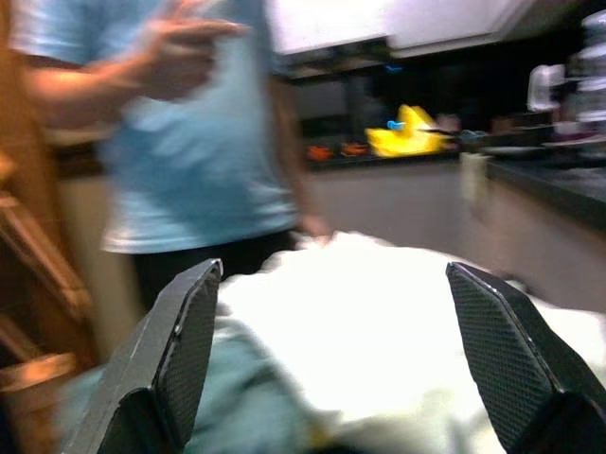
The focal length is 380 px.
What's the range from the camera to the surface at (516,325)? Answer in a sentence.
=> Seen from the camera, the surface at (516,325) lies at a depth of 3 inches.
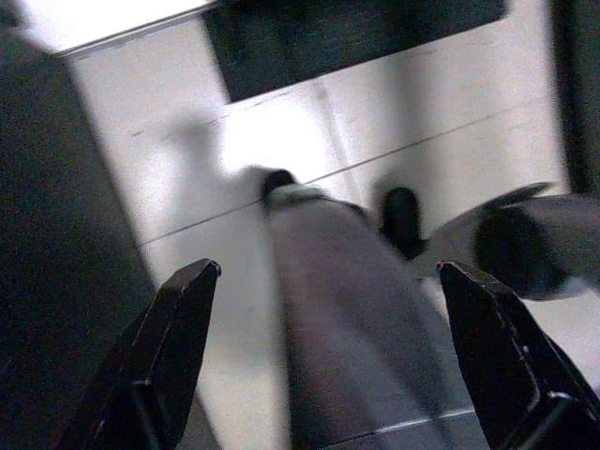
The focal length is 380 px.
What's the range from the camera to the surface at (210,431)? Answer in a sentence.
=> Seen from the camera, the surface at (210,431) lies at a depth of 26 inches.
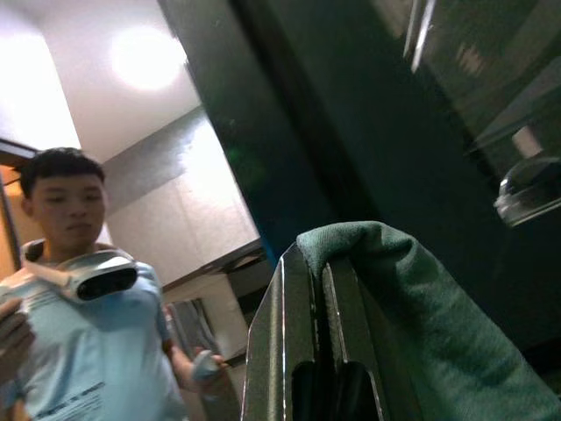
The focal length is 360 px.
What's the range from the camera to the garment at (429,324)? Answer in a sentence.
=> Seen from the camera, the garment at (429,324) lies at a depth of 4 inches.
